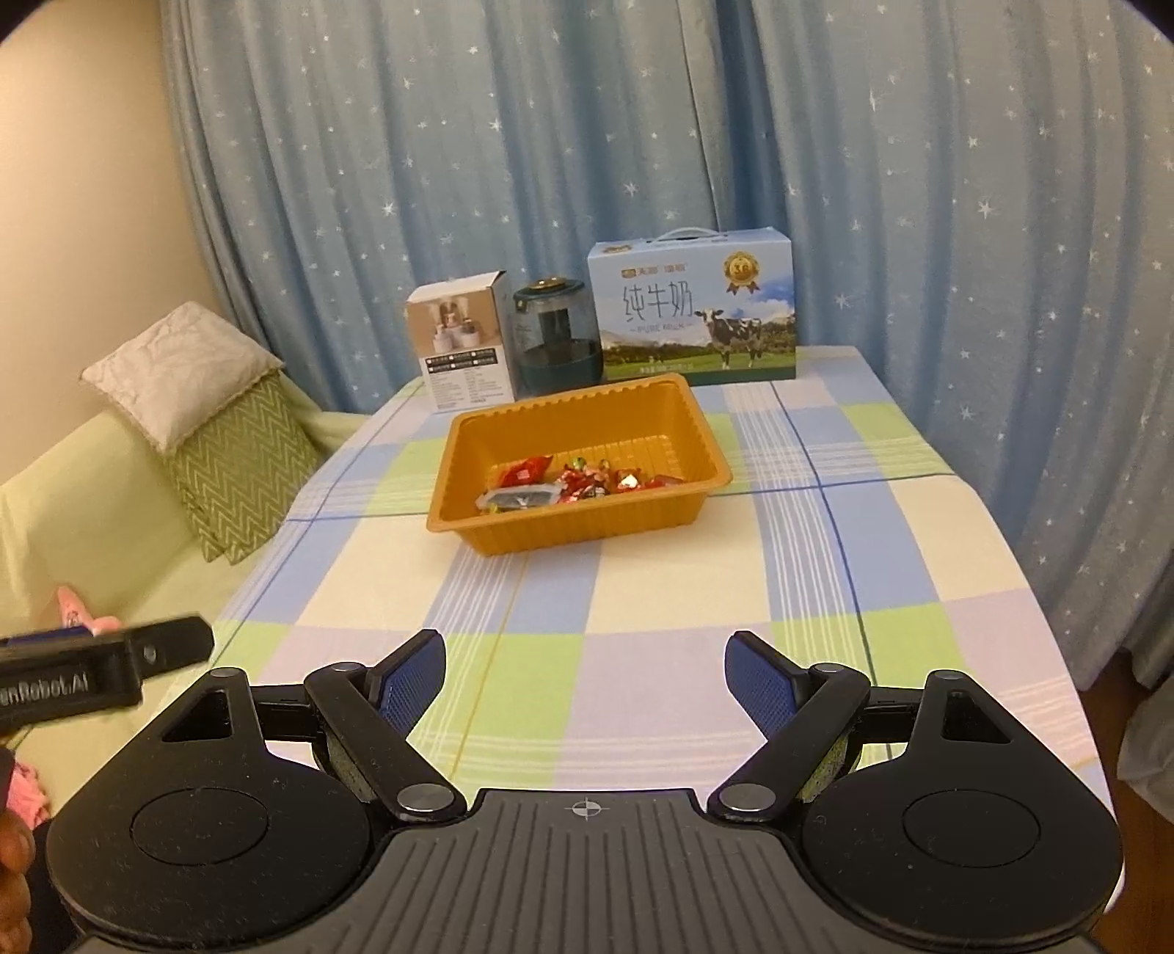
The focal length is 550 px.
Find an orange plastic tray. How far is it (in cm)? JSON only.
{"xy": [650, 425], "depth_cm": 63.1}
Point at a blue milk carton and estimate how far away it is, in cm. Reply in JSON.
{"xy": [698, 303], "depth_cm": 68.7}
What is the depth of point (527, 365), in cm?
76.5
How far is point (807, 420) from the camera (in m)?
0.628
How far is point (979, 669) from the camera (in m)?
0.314
